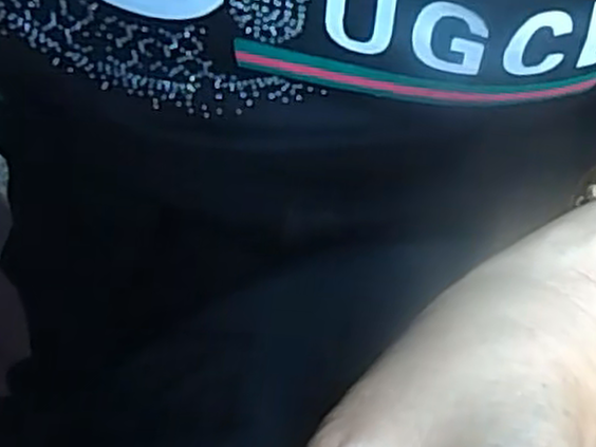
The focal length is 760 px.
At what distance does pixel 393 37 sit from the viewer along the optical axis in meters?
0.199

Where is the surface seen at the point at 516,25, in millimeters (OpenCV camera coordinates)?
(54, -49, 186)

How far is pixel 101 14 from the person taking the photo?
0.217m

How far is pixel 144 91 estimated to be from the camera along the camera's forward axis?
243mm

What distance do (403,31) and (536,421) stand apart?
10.4cm

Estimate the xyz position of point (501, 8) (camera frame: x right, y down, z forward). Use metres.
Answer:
(0.050, -0.052, 0.184)

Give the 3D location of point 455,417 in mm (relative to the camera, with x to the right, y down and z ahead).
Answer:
(32, 40, 149)

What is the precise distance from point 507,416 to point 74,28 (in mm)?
159

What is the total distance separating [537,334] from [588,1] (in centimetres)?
8.4

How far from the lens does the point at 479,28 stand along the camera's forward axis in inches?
7.40

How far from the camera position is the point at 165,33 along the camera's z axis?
0.219 m

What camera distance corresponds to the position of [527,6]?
0.183 m

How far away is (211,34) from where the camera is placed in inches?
8.49

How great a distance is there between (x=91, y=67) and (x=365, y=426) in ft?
0.465

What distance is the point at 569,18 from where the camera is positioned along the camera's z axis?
184 mm

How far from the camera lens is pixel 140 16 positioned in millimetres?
216
